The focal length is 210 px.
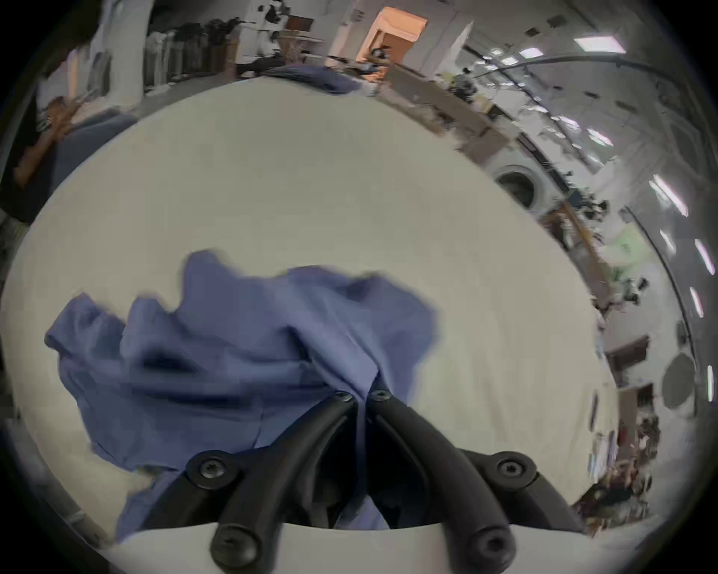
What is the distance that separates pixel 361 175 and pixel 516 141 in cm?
129.5

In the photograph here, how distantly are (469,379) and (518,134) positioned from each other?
4.694ft

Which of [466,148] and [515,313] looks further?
[466,148]

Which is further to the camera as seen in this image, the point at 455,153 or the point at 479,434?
the point at 455,153

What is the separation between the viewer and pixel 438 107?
3.192ft

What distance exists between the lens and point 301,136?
284 mm

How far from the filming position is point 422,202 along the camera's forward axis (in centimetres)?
33.1

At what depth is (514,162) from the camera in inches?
37.37

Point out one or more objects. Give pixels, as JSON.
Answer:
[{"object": "shirt", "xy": [232, 350]}]

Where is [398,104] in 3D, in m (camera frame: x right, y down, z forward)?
(0.309, -1.467, 1.276)

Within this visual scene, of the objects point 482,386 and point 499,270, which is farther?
point 499,270

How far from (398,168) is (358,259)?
0.246 m

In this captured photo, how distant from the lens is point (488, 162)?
1046 mm

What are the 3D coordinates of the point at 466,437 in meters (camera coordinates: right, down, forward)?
(0.123, 0.172, 0.185)

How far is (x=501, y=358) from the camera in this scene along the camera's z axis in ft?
0.856

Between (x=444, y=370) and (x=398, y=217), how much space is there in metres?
0.205

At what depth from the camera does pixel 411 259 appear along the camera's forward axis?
255 millimetres

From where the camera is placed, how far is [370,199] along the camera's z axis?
271mm
